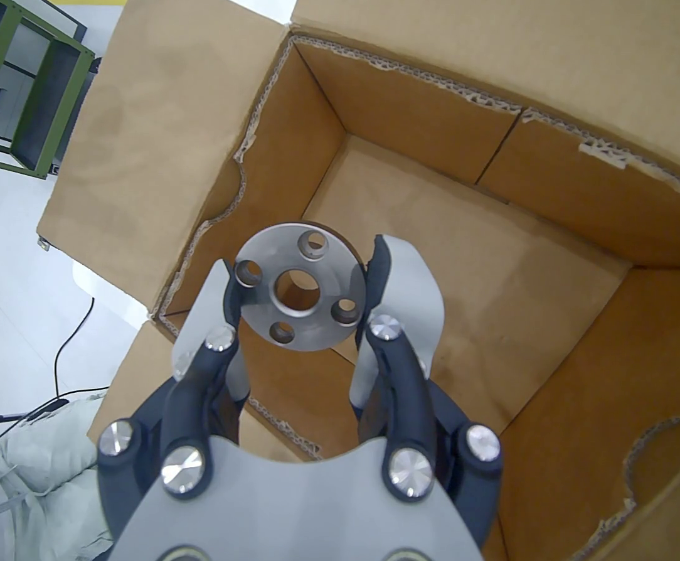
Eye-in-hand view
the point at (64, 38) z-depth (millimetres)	1019
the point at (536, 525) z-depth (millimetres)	193
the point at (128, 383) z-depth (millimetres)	218
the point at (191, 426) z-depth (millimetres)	64
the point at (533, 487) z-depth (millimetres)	216
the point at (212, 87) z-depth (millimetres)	182
